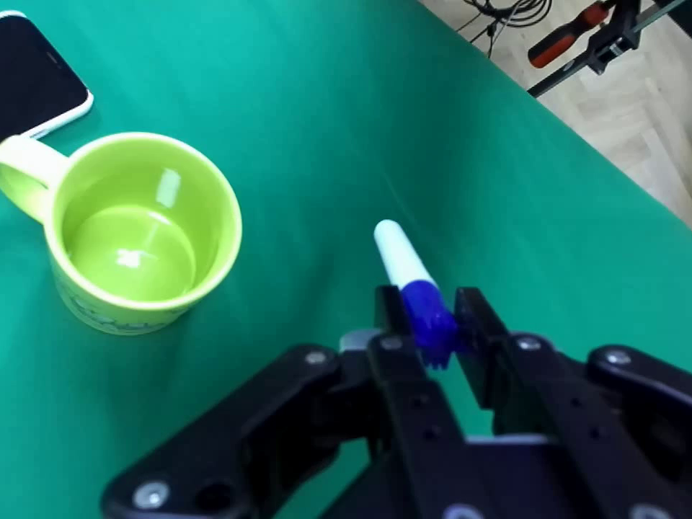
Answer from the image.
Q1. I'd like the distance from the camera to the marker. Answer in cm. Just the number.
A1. 20.4

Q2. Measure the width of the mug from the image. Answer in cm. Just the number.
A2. 8.2

